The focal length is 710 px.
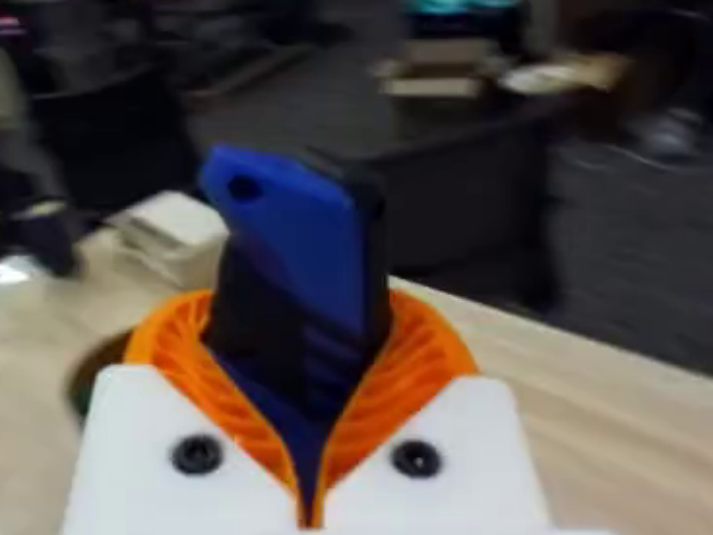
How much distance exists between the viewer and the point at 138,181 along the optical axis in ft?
6.688

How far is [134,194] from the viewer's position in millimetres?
2042

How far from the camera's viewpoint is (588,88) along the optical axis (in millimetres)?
2974

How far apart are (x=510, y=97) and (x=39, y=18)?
268.9cm

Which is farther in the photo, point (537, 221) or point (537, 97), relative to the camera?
point (537, 97)

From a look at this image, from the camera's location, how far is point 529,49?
328.7 centimetres

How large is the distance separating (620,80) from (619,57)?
0.131 m

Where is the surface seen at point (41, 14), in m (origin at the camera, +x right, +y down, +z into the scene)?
(-1.799, -1.450, 3.901)

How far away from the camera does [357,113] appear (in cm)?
390.1

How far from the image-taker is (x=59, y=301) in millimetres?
938

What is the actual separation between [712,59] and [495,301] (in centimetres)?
184.0

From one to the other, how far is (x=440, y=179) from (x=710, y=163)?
201.9 cm

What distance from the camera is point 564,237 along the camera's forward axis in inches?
100.81

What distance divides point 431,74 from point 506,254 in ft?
6.610

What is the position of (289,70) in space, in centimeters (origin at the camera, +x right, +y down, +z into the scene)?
(-45.8, -133.5, 478.5)

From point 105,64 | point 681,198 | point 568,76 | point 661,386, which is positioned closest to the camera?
point 661,386

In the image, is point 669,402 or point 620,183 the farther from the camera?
point 620,183

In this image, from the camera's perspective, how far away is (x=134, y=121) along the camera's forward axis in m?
2.000

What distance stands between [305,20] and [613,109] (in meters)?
2.827

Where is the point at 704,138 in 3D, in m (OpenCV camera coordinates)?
(1.400, -0.523, 3.018)

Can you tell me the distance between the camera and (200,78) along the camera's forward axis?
4739mm

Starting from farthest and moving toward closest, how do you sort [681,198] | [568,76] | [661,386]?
1. [568,76]
2. [681,198]
3. [661,386]
